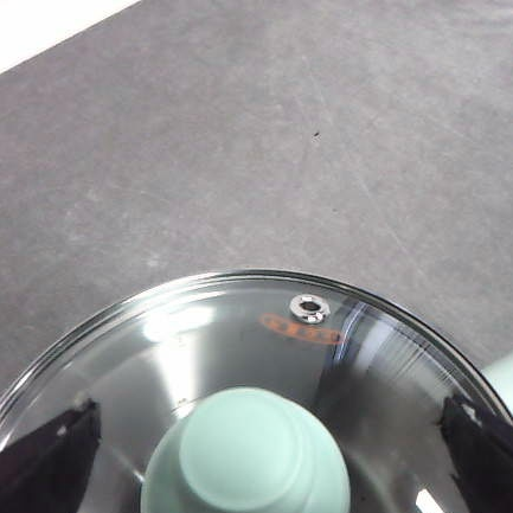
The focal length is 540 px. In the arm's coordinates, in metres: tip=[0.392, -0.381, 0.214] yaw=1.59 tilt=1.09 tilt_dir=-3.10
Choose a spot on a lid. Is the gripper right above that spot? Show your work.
Lid: pixel (320, 342)
Spot straight below the gripper: (277, 414)
Gap right in the picture ~ 0.013 m
Gap up in the picture ~ 0.041 m
Picture right, in the arm's axes = (cos(yaw), sin(yaw)) = (cos(1.59), sin(1.59)) = (-0.019, 1.000)
Picture up, in the arm's axes = (-sin(yaw), cos(yaw)) = (-1.000, -0.019)
Move = gap right * picture right + gap up * picture up = 0.013 * (-0.019, 1.000) + 0.041 * (-1.000, -0.019) = (-0.041, 0.012) m
New position = tip + move = (0.392, -0.381) + (-0.041, 0.012) = (0.351, -0.369) m
Length of the move = sqrt((-0.041)**2 + 0.012**2) = 0.043 m
Lined up (within 0.02 m)? 0.043 >= 0.02, so no
